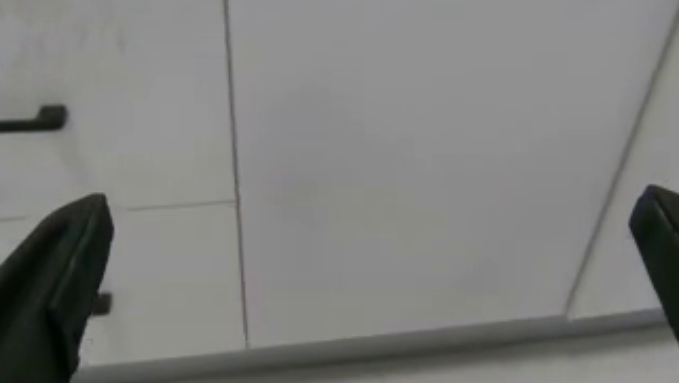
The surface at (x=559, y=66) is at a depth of 63 centimeters.
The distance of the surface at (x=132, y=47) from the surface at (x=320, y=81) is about 15 centimeters.
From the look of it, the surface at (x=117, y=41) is 55 centimeters from the camera.
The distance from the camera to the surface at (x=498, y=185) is 69 centimeters.
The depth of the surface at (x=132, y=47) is 55 centimeters.
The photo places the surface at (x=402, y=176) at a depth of 66 centimeters.
